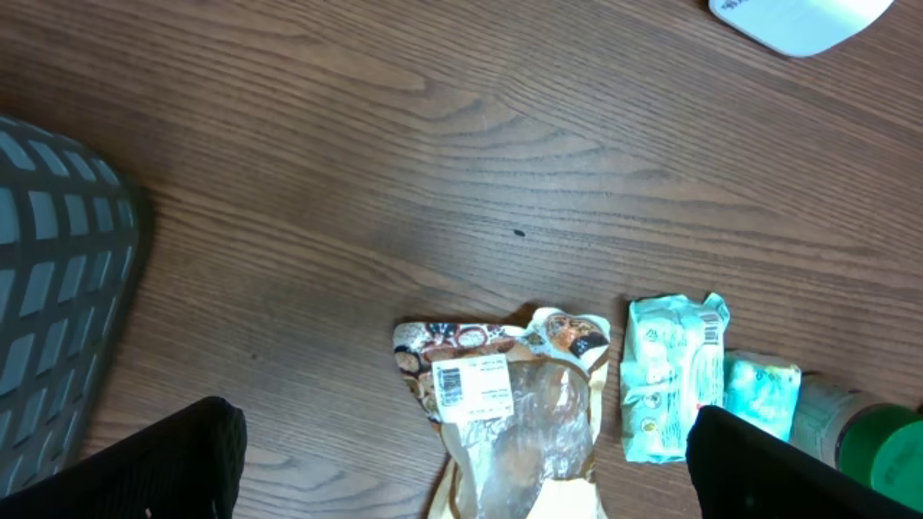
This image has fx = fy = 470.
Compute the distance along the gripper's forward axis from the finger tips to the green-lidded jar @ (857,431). 15.3 centimeters
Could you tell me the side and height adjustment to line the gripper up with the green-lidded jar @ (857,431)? 25.7 centimeters right, 16.1 centimeters down
